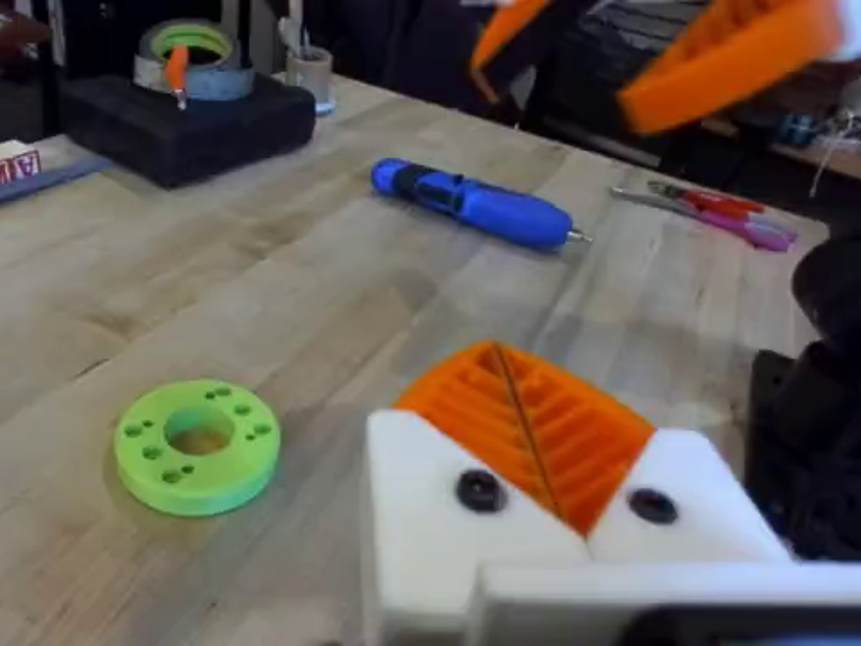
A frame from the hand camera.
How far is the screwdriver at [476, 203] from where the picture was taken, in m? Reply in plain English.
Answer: Measured from the camera, the screwdriver at [476, 203] is 0.626 m away.
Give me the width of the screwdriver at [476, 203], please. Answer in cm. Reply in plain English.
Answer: The physical width of the screwdriver at [476, 203] comes out to 4.2 cm.
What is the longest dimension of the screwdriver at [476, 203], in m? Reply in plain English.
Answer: The estimated length of the screwdriver at [476, 203] is 0.208 m.
